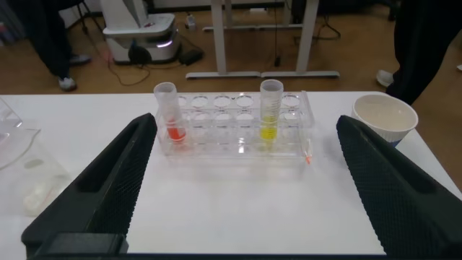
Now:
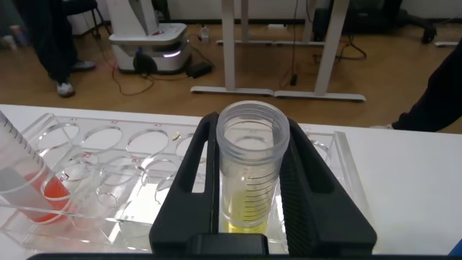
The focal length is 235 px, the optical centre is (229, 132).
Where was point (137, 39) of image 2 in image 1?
[131, 32]
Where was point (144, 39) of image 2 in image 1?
[138, 31]
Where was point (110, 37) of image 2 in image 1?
[103, 31]
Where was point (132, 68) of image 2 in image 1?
[127, 59]
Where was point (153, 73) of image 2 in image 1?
[148, 63]
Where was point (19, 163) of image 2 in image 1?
[174, 111]
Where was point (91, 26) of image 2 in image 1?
[77, 18]
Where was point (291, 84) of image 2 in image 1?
[276, 66]
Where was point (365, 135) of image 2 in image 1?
[321, 95]
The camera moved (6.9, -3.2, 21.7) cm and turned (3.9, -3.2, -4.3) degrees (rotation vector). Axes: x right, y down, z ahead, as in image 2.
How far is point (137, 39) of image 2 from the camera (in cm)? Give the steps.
Match in image 1: (131, 32)
Lens distortion: small
Without the rotation = (131, 32) rotated by (-3.9, 3.2, 4.3) degrees = (155, 46)
Disparity in x = 155 − 137 = 18 px
Pixels from centre = 155 − 229 = -74 px
Depth = (focal length × move right − pixels from centre × move ahead) / disparity = (235 × 6.9 − (-74) × 21.7) / 18 = (1621.5 − (-1605.8)) / 18 = 3227.3 / 18 = 179.3 cm
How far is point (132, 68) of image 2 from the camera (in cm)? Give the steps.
Match in image 1: (127, 59)
Lens distortion: small
Without the rotation = (127, 59) rotated by (-3.9, 3.2, 4.3) degrees = (149, 71)
Disparity in x = 149 − 132 = 17 px
Pixels from centre = 149 − 229 = -80 px
Depth = (focal length × move right − pixels from centre × move ahead) / disparity = (235 × 6.9 − (-80) × 21.7) / 17 = (1621.5 − (-1736)) / 17 = 3357.5 / 17 = 197.5 cm
